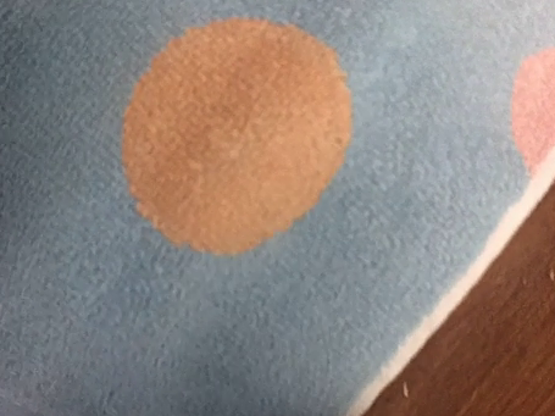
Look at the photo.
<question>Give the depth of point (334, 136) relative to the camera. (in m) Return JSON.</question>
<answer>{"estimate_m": 0.080}</answer>
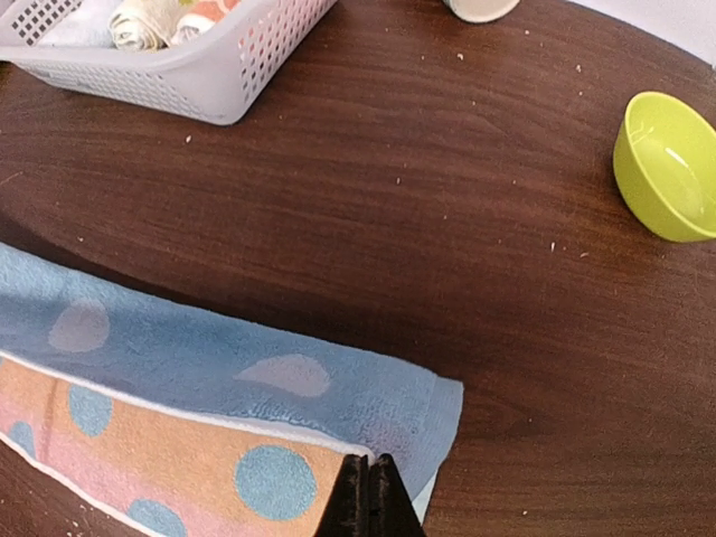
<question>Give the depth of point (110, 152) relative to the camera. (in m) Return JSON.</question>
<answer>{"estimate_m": 0.254}</answer>
